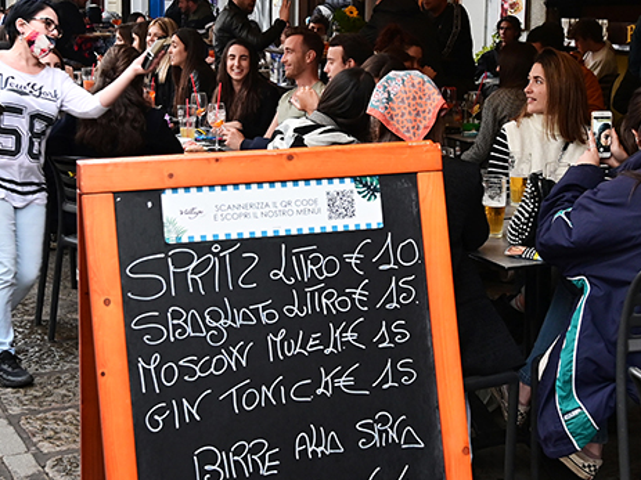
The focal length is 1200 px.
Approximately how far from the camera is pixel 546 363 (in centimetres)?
396

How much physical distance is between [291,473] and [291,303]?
1.27ft

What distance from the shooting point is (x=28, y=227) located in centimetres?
534

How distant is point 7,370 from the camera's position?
5.36 m

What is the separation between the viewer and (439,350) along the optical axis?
114 inches

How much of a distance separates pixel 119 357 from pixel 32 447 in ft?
7.21

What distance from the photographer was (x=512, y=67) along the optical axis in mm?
6642

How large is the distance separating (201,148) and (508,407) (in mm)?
2842

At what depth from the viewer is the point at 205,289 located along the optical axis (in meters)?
2.71

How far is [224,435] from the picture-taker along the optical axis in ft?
8.85

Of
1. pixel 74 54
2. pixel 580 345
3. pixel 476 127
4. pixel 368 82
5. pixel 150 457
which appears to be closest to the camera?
pixel 150 457

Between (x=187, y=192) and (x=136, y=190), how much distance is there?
12 centimetres

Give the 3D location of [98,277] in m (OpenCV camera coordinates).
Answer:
(-0.48, 0.08, 2.62)

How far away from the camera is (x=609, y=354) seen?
3.77m

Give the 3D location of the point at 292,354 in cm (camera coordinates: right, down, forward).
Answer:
(-6, 26, 278)

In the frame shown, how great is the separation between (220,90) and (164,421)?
4.77 meters

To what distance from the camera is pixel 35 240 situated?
17.7 ft

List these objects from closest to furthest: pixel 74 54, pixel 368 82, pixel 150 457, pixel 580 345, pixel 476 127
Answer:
pixel 150 457 → pixel 580 345 → pixel 368 82 → pixel 476 127 → pixel 74 54

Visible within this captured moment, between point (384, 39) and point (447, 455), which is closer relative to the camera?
point (447, 455)

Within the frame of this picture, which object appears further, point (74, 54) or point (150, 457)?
point (74, 54)

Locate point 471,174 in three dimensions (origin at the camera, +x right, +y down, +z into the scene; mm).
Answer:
(485, -209, 3840)

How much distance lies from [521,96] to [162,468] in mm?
4095

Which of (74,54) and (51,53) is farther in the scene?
(74,54)
